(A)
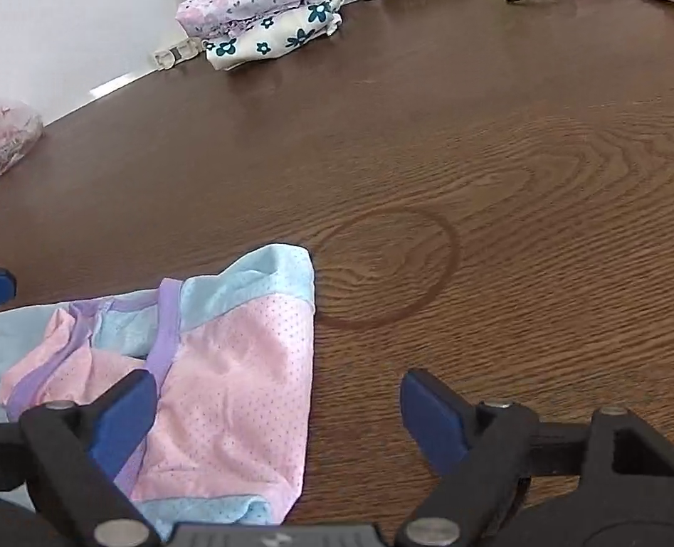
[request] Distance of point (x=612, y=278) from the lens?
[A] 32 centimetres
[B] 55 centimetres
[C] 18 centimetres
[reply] [C]
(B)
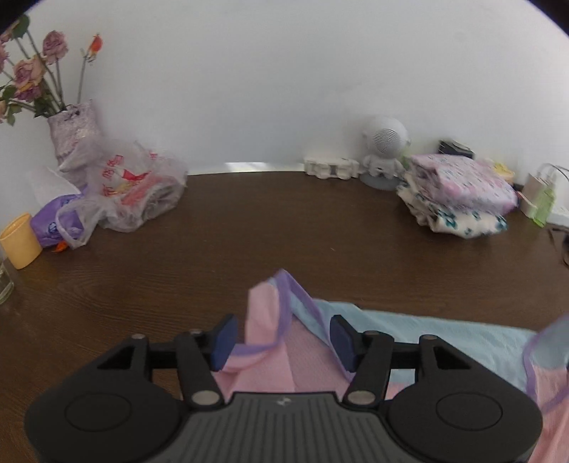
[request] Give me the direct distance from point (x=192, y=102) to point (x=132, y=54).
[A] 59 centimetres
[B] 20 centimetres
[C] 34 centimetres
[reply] [B]
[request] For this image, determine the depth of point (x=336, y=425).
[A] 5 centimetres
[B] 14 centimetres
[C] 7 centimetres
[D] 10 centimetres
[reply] [A]
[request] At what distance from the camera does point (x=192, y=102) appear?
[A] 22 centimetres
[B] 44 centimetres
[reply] [B]
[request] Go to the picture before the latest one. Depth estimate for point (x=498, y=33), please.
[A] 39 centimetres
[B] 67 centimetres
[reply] [A]
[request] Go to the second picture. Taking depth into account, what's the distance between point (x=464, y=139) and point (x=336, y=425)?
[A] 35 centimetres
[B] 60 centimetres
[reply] [B]
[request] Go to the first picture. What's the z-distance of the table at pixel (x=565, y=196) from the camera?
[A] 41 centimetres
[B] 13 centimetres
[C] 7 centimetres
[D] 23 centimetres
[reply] [D]
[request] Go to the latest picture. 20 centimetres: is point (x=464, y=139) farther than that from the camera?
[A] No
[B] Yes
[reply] [B]
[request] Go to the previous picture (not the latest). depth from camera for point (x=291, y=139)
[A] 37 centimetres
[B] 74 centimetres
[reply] [A]
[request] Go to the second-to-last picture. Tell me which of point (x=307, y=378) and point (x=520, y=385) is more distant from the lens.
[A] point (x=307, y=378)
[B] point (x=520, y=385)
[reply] [A]
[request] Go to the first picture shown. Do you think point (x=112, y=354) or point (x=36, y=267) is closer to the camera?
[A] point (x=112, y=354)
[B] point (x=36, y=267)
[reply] [A]
